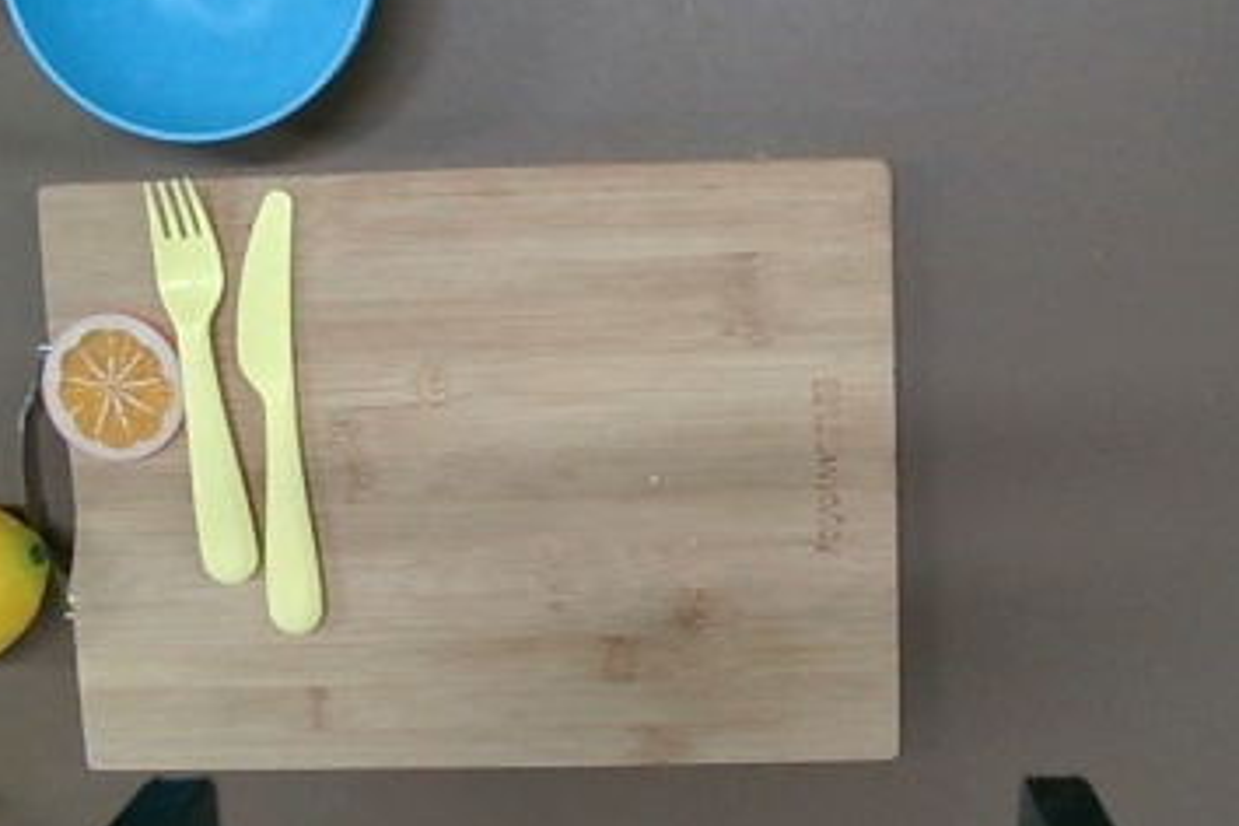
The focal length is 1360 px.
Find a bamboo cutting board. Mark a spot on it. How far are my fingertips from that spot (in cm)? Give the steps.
Where the fingertips would meet: pixel (622, 808), depth: about 16.4 cm
Bamboo cutting board: pixel (491, 463), depth: about 53.2 cm
Forward = object depth - fingertip depth = 53.2 - 16.4 = 36.8 cm
Right of the fingertips: about -7.4 cm
Down from the fingertips: about 0.4 cm
Straight-line distance = sqrt(forward^2 + right^2 + down^2) = sqrt(36.8^2 + (-7.4)^2 + 0.4^2) = 37.5 cm
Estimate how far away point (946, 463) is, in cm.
53.9
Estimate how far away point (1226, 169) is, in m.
0.523
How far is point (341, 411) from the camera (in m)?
0.532
